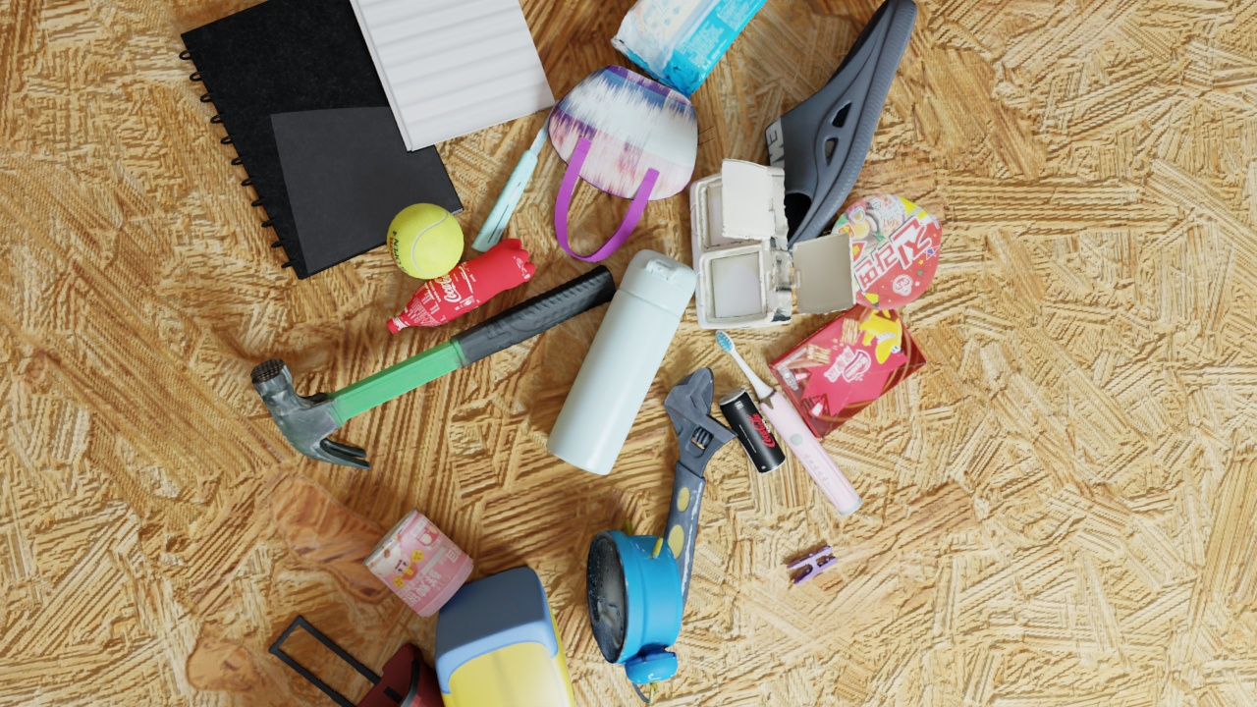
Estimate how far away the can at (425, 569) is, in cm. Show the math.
Edges: (386, 533), (454, 594)
Real span across the line of sight ≈ 8.2 cm
Apparent span = √((454 - 386)² + (594 - 533)²) = 91 px
Focal length ≈ 900 px
Distance from the camera = focal length · real span / apparent span = 900 · 8.2 / 91 = 81.1 cm
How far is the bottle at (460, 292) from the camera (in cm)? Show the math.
Edges: (387, 327), (528, 254)
Real span across the line of sight ≈ 14.4 cm
Apparent span = √((528 - 387)² + (327 - 254)²) = 159 px
Distance from the camera = focal length · real span / apparent span = 900 · 14.4 / 159 = 81.5 cm
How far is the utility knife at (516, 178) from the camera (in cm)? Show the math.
Edges: (547, 117), (476, 251)
Real span across the line of sight ≈ 14.0 cm
Apparent span = √((547 - 476)² + (251 - 117)²) = 152 px
Distance from the camera = focal length · real span / apparent span = 900 · 14.0 / 152 = 82.9 cm
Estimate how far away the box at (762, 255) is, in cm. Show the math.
Edges: (748, 161), (748, 327)
Real span across the line of sight ≈ 14.4 cm
Apparent span = 327 - 161 = 166 px
Distance from the camera = focal length · real span / apparent span = 900 · 14.4 / 166 = 78.1 cm
